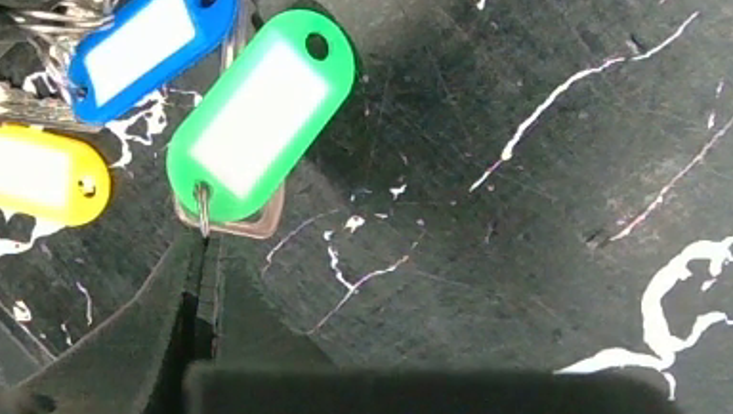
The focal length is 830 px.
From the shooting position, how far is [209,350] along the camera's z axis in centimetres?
9.0

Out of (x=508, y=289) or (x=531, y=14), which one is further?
(x=508, y=289)

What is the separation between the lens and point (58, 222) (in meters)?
0.211

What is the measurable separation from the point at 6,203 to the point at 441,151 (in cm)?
11.4

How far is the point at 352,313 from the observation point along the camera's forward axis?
20.1 cm

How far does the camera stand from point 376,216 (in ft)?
0.615

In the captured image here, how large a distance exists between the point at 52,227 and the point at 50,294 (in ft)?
0.072

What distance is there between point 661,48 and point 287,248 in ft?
0.299

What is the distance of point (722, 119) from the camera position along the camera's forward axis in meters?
0.162

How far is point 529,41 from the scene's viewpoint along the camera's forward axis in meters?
0.163

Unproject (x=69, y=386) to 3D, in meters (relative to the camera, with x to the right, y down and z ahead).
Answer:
(-0.028, 0.017, 0.077)

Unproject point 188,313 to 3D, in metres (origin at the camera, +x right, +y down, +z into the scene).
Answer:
(-0.022, 0.013, 0.101)

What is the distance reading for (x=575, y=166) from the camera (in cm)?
17.2

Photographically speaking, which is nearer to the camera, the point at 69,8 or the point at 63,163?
the point at 69,8

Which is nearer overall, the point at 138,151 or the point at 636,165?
the point at 636,165

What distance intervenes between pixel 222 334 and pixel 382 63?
9.1 centimetres

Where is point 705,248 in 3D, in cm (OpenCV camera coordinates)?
(6.6, 0.8, 17.4)

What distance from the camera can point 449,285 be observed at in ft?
0.627

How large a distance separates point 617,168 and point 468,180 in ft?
0.095

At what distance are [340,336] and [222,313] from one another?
105 millimetres

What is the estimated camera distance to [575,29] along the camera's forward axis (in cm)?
16.0
